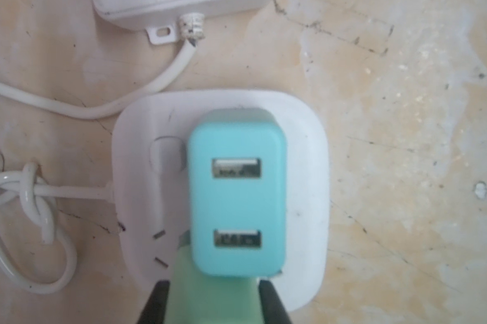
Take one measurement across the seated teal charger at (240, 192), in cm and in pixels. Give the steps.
Physical size ~ 2.5 cm
Edge pixels: (189, 192), (285, 192)
Size in the image = 285 - 189 = 96 px
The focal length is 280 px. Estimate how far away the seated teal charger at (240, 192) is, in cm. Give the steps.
Depth = focal length * physical size / size in the image = 280 * 2.5 / 96 = 7.3 cm
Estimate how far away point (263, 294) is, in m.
0.09
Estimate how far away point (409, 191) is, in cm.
13.5
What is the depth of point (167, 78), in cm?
13.3
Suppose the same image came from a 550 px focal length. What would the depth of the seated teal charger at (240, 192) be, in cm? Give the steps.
Depth = focal length * physical size / size in the image = 550 * 2.5 / 96 = 14.3 cm
